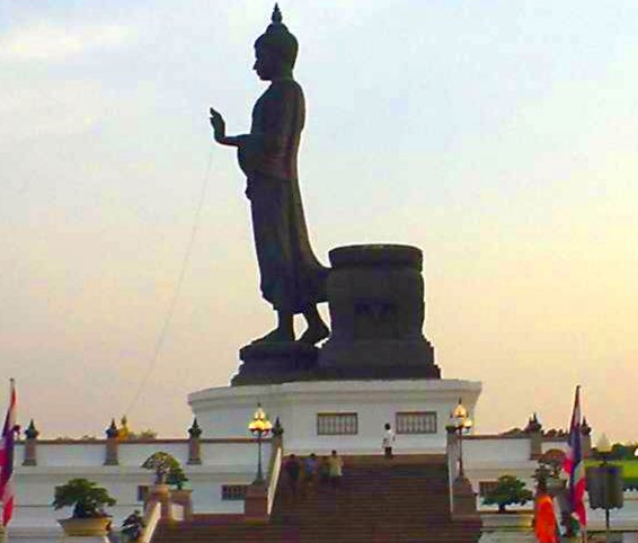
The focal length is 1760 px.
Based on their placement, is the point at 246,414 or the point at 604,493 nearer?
the point at 604,493

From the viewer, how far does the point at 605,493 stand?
891 inches

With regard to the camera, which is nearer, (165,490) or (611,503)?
(611,503)

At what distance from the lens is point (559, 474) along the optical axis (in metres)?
43.7

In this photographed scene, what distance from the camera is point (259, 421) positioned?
46.6 metres

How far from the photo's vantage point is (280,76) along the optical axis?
5782 centimetres

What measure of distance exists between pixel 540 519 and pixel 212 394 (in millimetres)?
23452

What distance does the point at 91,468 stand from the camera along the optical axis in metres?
48.4

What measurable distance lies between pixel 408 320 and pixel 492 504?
13.4m

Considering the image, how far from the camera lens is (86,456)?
4906 centimetres

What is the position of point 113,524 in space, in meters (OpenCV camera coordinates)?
(-5.02, 6.18, 42.91)

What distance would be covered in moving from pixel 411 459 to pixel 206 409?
30.9 ft

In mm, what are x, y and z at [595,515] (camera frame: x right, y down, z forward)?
(6584, 5806, 41852)

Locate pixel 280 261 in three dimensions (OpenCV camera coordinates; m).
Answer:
(-1.26, -0.31, 56.84)

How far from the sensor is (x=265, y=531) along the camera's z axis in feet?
133

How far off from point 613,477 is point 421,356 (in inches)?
1243

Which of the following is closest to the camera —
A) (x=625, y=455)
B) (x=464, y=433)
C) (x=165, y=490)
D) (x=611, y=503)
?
(x=611, y=503)

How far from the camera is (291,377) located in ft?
180

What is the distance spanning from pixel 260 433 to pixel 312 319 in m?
10.8

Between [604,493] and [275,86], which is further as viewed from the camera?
[275,86]

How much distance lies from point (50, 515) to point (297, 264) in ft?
48.8

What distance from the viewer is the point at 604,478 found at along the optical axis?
22647mm

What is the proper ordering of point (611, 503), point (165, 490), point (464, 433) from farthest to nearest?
point (464, 433) > point (165, 490) > point (611, 503)
